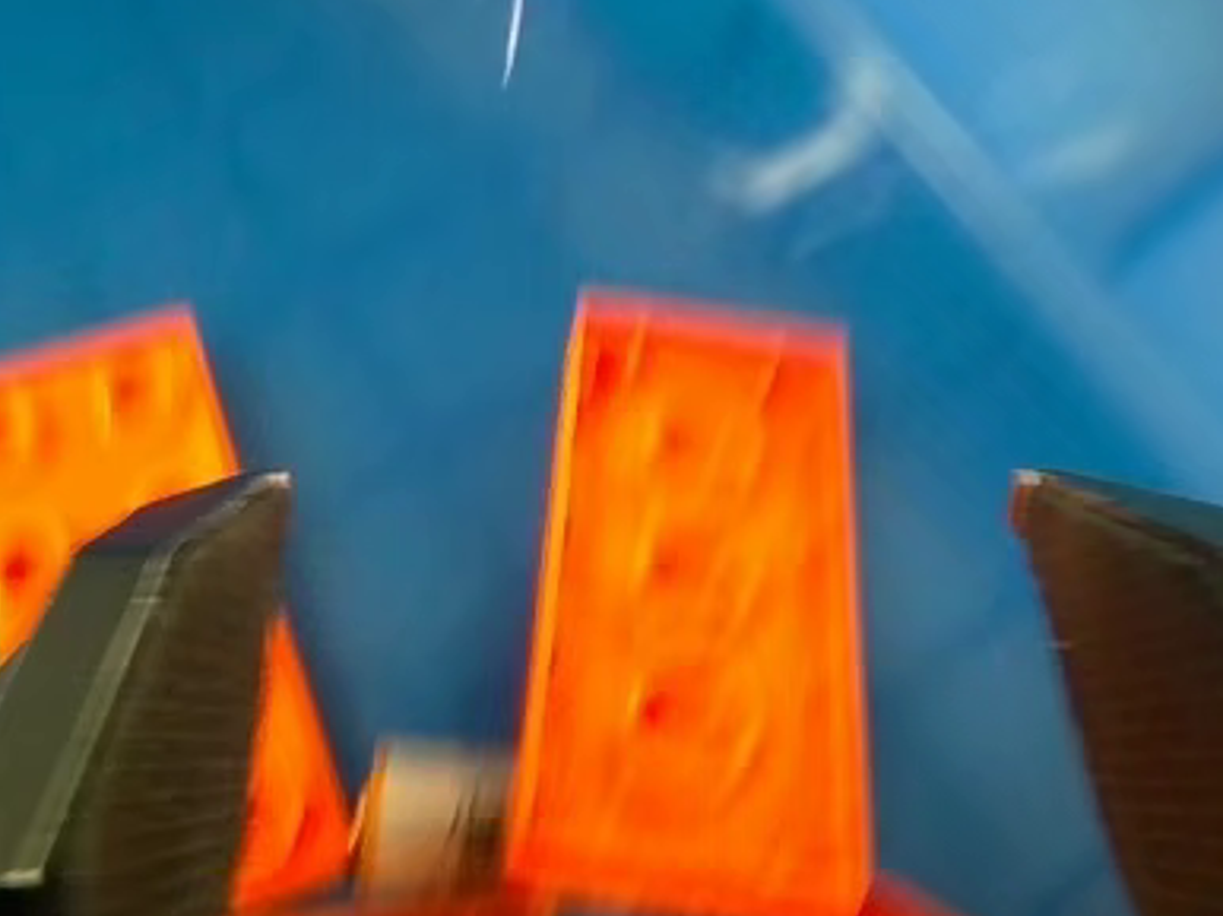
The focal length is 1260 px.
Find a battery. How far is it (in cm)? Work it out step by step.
Position in the image: (426, 819)
Edge pixels: (358, 815), (500, 831)
Size in pixels = √((500 - 358)² + (831 - 815)²) = 143 px
Real size ≈ 1.4 cm
Distance = focal length · real size / size in pixels = 1260 · 1.4 / 143 = 12.3 cm
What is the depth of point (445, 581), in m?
0.14
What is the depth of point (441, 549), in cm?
14.3
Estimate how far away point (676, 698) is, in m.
0.12
